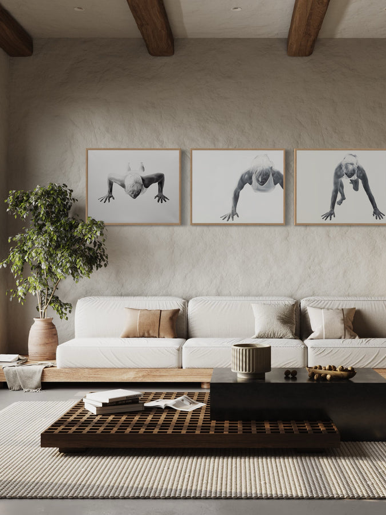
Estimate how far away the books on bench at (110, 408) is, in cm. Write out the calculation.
Opposite edges: (84, 406), (143, 406)
Physical size ≈ 36.8 cm
Apparent size = 143 - 84 = 59 px
Focal length ≈ 580 px
Distance = focal length * physical size / apparent size = 580 * 36.8 / 59 = 361.8 cm
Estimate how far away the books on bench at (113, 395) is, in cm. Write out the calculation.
Opposite edges: (85, 399), (140, 392)
Physical size ≈ 35.0 cm
Apparent size = sqrt((140 - 85)^2 + (399 - 392)^2) = 55 px
Distance = focal length * physical size / apparent size = 580 * 35.0 / 55 = 369.1 cm
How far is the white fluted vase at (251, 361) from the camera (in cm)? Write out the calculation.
Opposite edges: (231, 361), (271, 361)
Physical size ≈ 24.3 cm
Apparent size = 271 - 231 = 40 px
Distance = focal length * physical size / apparent size = 580 * 24.3 / 40 = 352.4 cm
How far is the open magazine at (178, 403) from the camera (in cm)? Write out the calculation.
Opposite edges: (148, 401), (201, 406)
Physical size ≈ 34.8 cm
Apparent size = sqrt((201 - 148)^2 + (406 - 401)^2) = 53 px
Distance = focal length * physical size / apparent size = 580 * 34.8 / 53 = 380.8 cm
